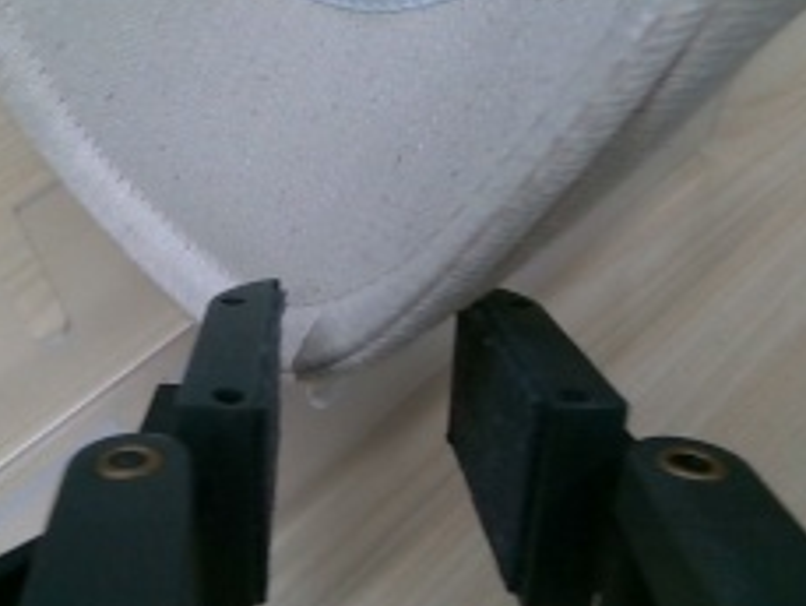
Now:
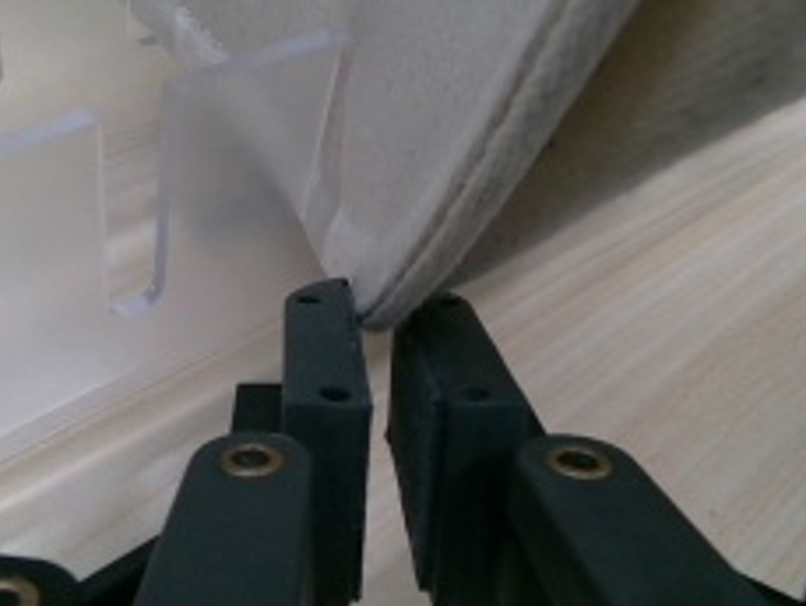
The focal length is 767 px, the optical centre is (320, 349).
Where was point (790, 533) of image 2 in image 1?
out of view
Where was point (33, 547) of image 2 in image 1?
out of view
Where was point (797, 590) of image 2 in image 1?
out of view
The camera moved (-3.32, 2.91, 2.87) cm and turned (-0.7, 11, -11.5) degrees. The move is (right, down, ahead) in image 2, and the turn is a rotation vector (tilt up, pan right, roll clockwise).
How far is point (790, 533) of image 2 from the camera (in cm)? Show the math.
Match in image 1: out of view, so can't triangulate
Depth: about 15.4 cm
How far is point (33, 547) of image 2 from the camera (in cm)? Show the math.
Match in image 1: out of view, so can't triangulate
Depth: about 13.4 cm
